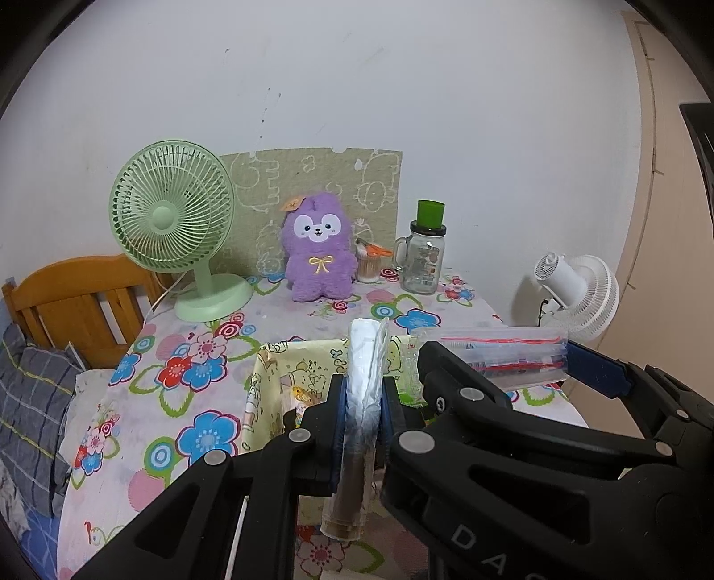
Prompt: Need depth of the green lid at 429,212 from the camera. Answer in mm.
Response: 469mm

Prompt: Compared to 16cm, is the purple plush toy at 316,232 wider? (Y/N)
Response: N

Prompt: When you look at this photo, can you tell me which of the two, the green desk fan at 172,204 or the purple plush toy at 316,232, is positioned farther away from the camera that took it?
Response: the purple plush toy

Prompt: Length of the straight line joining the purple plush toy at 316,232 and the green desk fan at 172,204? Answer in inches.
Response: 10.4in

